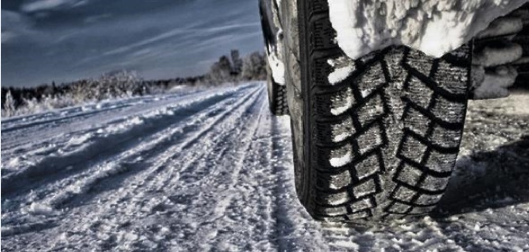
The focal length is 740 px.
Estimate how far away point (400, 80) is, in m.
0.92
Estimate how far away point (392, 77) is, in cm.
91.9
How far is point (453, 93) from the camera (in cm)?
92.8
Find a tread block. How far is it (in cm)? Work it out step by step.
Position in the image: (335, 102)
Opposite edges: (315, 109), (353, 96)
Size in pixels = √((353 − 315)² + (109 − 96)²) = 40 px
Physical size ≈ 5.0 cm
Depth = focal length × physical size ÷ size in pixels = 740 × 5.0 ÷ 40 = 92.5 cm
